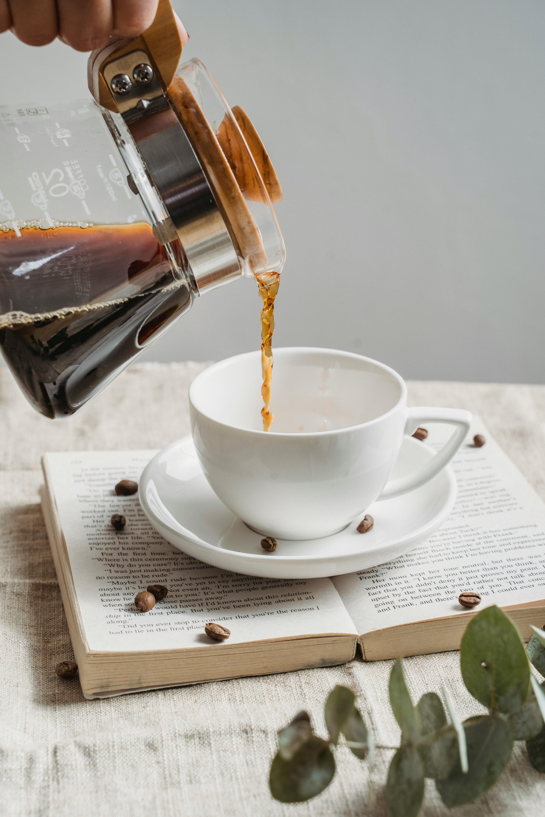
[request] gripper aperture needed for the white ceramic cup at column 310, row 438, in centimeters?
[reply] Around 8.9 centimeters across.
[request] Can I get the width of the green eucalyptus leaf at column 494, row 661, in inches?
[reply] Close to 1.0 inches.
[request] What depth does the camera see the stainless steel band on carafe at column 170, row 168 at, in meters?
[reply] It's 0.429 meters away.
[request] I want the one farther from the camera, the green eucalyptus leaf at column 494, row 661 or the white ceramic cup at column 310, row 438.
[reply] The white ceramic cup, by depth.
